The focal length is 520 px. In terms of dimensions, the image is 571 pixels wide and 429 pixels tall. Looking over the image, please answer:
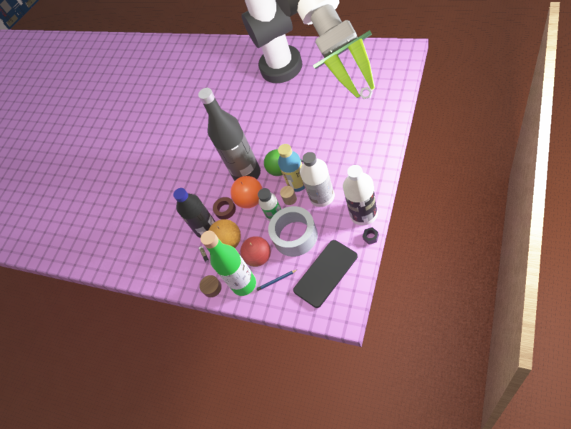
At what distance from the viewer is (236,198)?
1.249 m

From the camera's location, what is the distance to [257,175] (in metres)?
1.329

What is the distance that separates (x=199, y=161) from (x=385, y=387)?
90.1 cm

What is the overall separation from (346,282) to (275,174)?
1.084 ft

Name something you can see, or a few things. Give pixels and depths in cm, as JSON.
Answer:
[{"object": "phone", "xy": [325, 273], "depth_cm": 115.3}, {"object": "bottle", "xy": [229, 264], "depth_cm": 105.9}]

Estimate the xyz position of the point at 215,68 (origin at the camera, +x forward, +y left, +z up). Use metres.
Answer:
(1.581, 0.213, 0.440)

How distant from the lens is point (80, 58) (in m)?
1.764

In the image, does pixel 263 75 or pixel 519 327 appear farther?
pixel 263 75

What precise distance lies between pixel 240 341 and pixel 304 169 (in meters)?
0.883

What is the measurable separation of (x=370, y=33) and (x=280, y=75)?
1.902 ft

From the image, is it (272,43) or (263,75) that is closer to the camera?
(272,43)

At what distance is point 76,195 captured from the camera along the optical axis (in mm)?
1454

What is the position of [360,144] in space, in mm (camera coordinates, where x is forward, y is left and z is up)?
(1315, -188, 175)

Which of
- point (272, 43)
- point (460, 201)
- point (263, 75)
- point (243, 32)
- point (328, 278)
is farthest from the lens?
point (243, 32)

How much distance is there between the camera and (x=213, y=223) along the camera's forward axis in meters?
1.223

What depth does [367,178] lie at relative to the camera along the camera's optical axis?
1095 mm

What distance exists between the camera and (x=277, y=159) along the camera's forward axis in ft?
4.173

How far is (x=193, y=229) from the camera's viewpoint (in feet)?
4.108
